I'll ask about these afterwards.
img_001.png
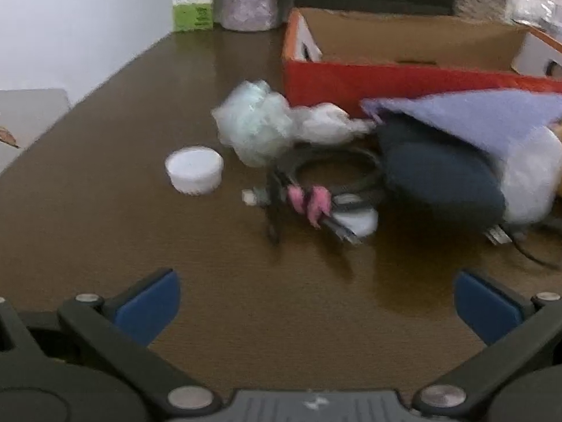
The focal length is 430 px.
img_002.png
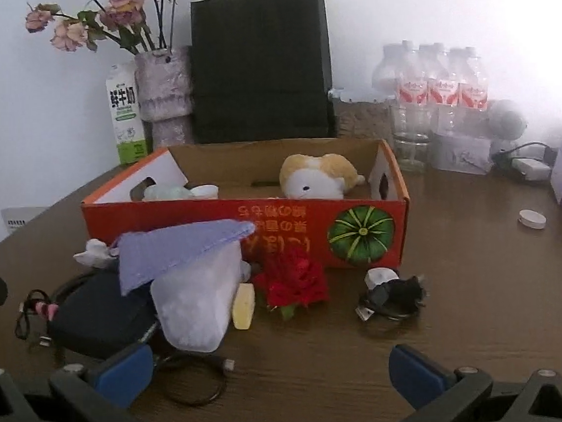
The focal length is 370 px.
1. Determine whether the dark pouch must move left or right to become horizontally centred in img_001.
left
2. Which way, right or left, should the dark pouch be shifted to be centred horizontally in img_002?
right
